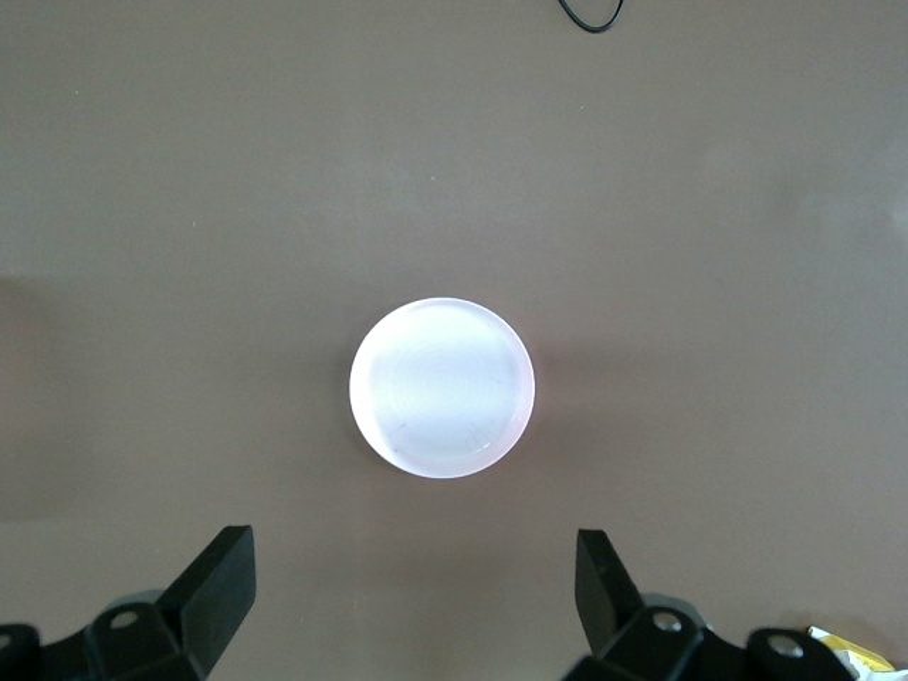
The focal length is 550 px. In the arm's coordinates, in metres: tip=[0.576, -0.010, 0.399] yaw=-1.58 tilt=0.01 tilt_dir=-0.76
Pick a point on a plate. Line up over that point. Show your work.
Plate: at (443, 383)
Where the gripper would land: (440, 360)
Error right in the picture: about 0.003 m
Error up in the picture: about -0.024 m
Picture right, in the arm's axes = (cos(yaw), sin(yaw)) = (cos(-1.58), sin(-1.58)) = (-0.009, -1.000)
Picture up, in the arm's axes = (-sin(yaw), cos(yaw)) = (1.000, -0.009)
Move = error right * picture right + error up * picture up = 0.003 * (-0.009, -1.000) + (-0.024) * (1.000, -0.009) = (-0.024, -0.003) m
Target = tip + move = (0.576, -0.010) + (-0.024, -0.003) = (0.552, -0.013) m
Distance to move = sqrt((-0.024)^2 + (-0.003)^2) = 0.024 m
Lined up before the move (within 0.02 m)? 0.024 >= 0.02, so no
